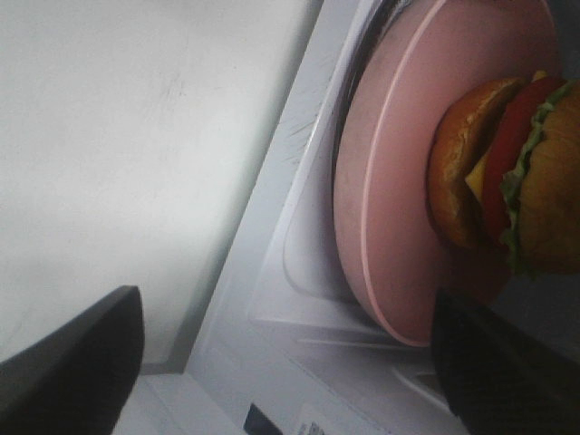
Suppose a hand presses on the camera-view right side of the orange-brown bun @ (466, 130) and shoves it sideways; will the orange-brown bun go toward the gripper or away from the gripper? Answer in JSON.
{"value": "toward the gripper"}

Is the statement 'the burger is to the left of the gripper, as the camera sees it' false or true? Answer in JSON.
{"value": "false"}

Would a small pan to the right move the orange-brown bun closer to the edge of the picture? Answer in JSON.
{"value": "no"}

